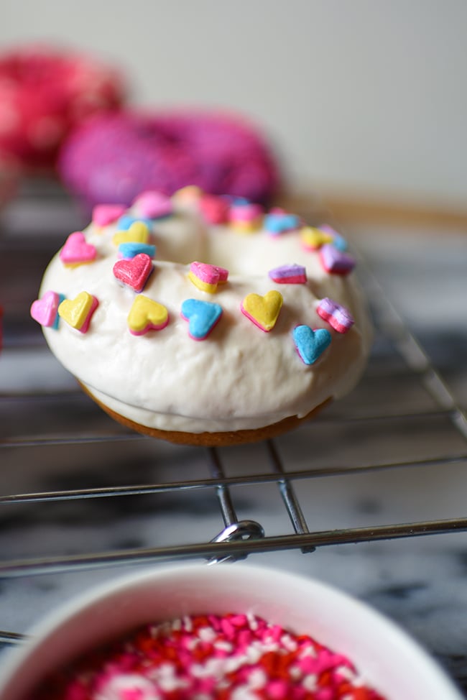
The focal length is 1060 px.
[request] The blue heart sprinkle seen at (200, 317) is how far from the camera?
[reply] Roughly 22.9 centimeters.
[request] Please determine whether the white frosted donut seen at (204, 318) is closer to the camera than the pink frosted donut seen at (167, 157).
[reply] Yes.
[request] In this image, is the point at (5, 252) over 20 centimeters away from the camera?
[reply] Yes.
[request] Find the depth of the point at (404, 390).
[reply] Roughly 31.3 centimeters.
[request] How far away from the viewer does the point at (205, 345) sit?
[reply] Roughly 23.1 centimeters.
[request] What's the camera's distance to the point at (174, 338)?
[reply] Roughly 23.1 centimeters.
